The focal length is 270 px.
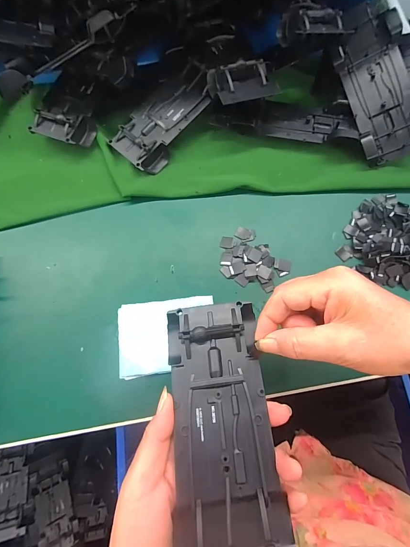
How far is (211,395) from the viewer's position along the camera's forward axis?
0.211 m

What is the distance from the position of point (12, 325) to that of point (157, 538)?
9.51 inches

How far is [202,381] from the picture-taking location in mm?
214

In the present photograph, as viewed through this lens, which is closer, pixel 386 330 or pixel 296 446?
pixel 386 330

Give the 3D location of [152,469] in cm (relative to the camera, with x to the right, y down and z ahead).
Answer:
(-3.3, 12.6, 19.0)

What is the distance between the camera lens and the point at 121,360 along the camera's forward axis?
292 millimetres

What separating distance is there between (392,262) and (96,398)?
34.2cm

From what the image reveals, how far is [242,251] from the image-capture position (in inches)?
12.29

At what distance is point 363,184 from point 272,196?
0.397ft

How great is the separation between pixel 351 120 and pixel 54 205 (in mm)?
400

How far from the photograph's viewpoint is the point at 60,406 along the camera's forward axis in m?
0.288

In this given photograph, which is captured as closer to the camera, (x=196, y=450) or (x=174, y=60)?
(x=196, y=450)

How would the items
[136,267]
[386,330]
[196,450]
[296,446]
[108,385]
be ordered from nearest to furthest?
[386,330], [196,450], [108,385], [136,267], [296,446]

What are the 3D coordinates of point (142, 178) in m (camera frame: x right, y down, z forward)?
(-0.077, -0.121, 0.344)

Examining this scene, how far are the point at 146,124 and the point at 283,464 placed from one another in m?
0.372

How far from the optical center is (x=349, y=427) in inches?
16.36

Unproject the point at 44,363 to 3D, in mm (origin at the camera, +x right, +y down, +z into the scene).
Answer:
(-162, 90, 299)

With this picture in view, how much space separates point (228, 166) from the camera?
35.1cm

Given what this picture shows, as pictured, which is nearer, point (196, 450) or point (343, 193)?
point (196, 450)

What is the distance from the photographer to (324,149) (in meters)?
0.342

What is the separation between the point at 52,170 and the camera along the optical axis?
36.3cm

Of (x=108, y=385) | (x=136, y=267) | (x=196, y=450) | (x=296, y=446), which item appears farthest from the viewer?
(x=296, y=446)

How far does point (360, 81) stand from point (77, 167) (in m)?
0.381
